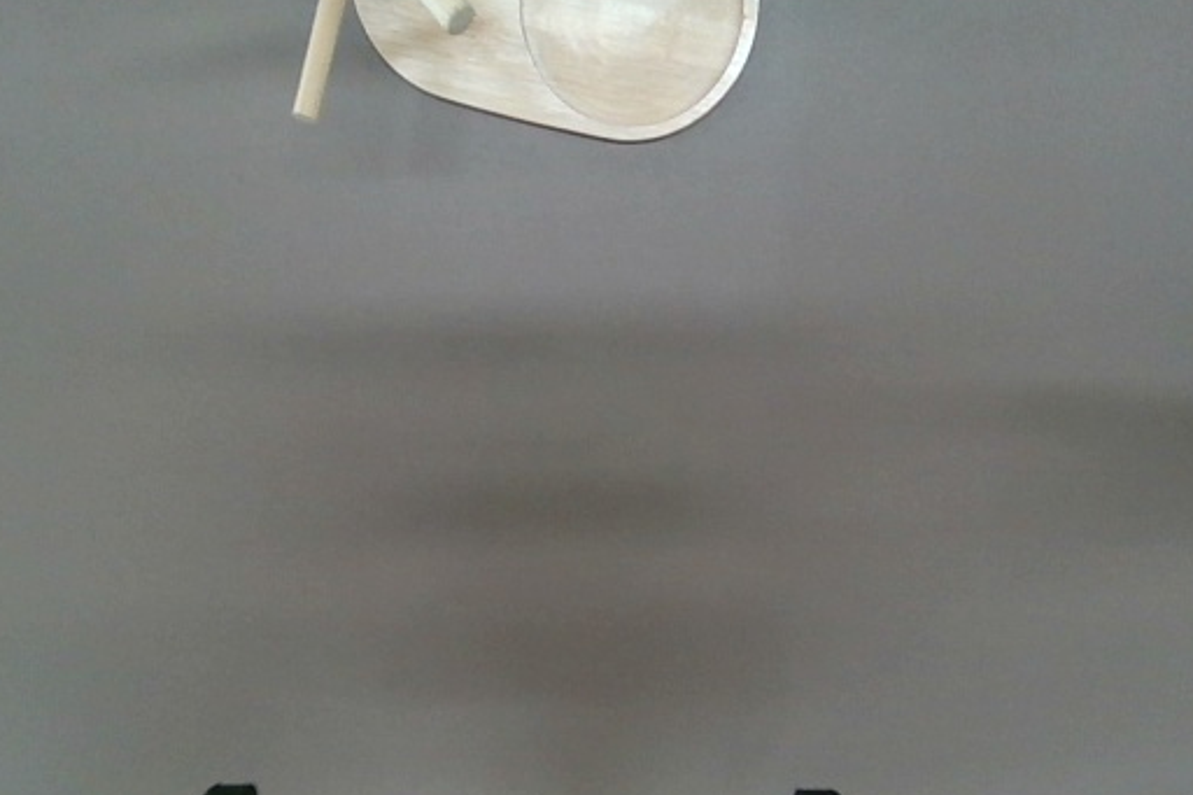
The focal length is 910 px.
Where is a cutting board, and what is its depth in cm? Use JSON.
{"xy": [613, 29], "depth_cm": 48.3}
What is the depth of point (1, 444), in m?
0.559
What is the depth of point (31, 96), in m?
0.491
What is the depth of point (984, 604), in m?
0.605
